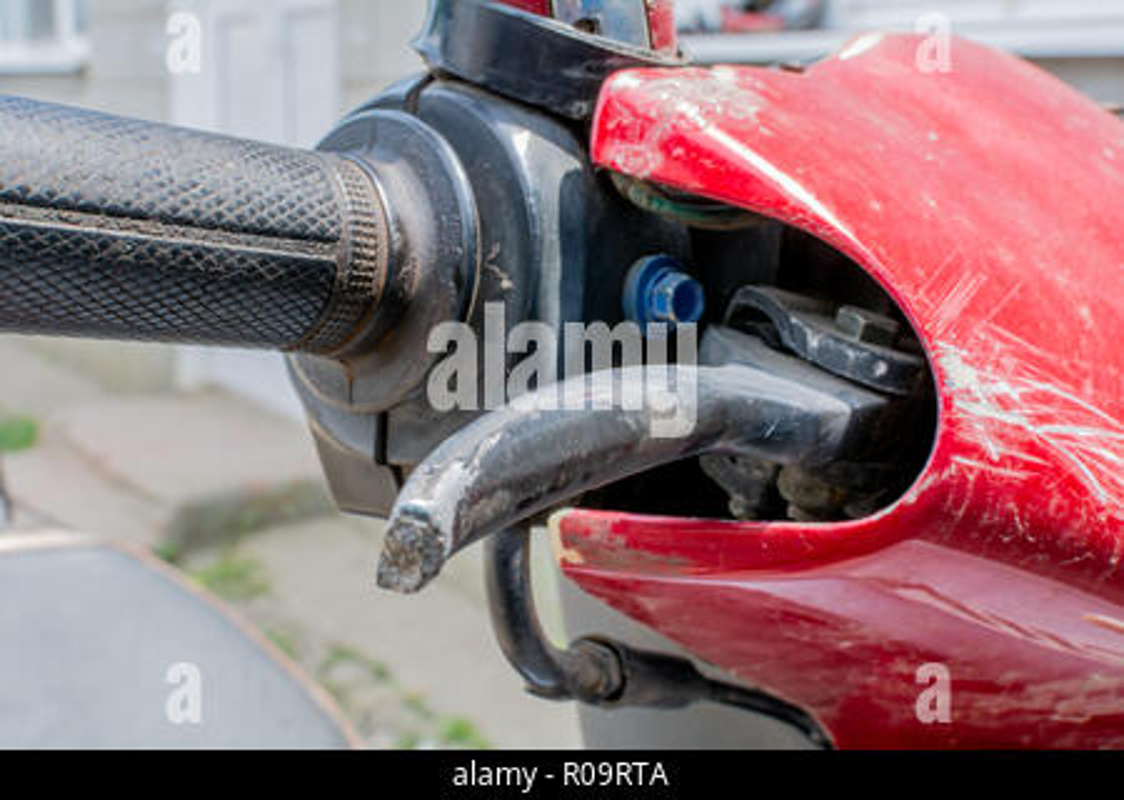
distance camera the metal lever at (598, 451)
Approx. 27.0 centimetres
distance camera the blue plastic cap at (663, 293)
Approx. 30.9 centimetres
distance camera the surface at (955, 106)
Approx. 34.9 centimetres
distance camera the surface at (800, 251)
Approx. 32.6 centimetres
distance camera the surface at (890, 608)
Approx. 30.4 centimetres
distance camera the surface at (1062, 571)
Approx. 28.7 centimetres
